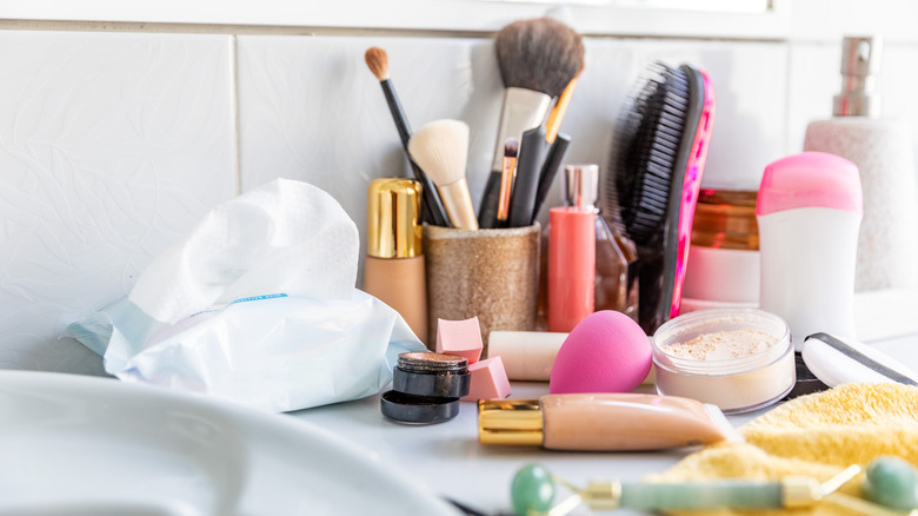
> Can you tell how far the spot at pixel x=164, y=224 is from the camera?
0.840 meters
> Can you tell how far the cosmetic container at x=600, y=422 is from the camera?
0.695 meters
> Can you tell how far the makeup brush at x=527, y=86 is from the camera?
0.893 meters
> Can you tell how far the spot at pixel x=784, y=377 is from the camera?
0.768 meters
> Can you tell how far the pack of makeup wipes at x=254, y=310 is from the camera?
0.764 meters
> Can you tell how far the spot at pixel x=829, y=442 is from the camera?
0.684 meters
